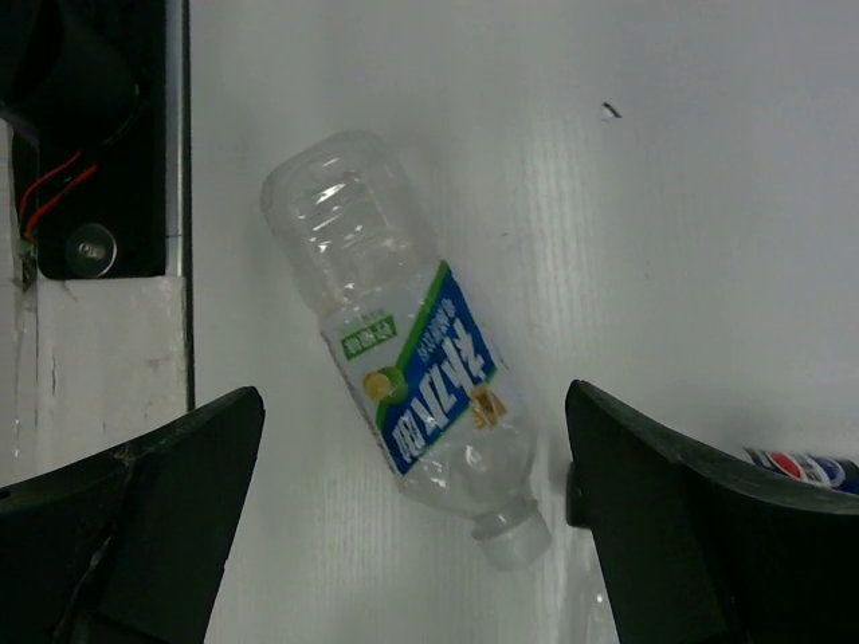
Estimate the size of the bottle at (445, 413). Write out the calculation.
Actual span ≈ 19.9 cm
Edges: (311, 148), (522, 565)
Span in pixels = √((522 - 311)² + (565 - 148)²) = 467 px
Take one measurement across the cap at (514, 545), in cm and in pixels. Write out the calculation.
Actual span ≈ 2.9 cm
Edges: (490, 560), (547, 527)
Span in pixels = √((547 - 490)² + (560 - 527)²) = 66 px
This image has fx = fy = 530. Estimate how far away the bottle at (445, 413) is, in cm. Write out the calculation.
Distance = focal length · actual span / span in pixels = 530 · 19.9 / 467 = 22.6 cm
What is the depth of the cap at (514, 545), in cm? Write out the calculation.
Distance = focal length · actual span / span in pixels = 530 · 2.9 / 66 = 23.3 cm
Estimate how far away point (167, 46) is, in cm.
29.7
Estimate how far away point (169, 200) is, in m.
0.29
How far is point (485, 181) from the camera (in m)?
0.28
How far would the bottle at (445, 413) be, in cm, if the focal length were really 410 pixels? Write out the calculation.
Distance = focal length · actual span / span in pixels = 410 · 19.9 / 467 = 17.5 cm
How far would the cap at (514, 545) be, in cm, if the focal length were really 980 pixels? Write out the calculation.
Distance = focal length · actual span / span in pixels = 980 · 2.9 / 66 = 43.1 cm
